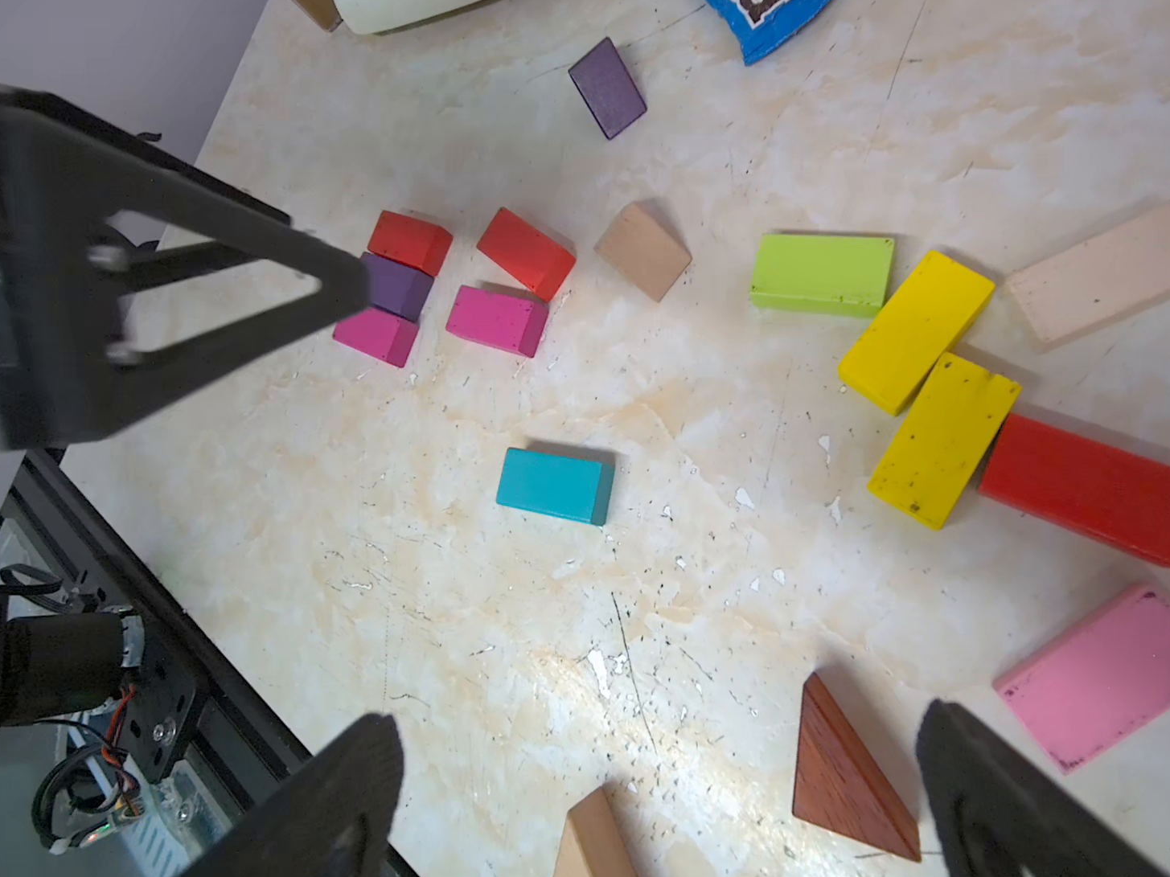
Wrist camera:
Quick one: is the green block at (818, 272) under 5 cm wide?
yes
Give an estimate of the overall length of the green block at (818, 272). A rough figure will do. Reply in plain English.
Somewhere around 6 cm.
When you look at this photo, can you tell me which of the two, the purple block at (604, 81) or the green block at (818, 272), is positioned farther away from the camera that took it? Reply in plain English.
The purple block is deeper.
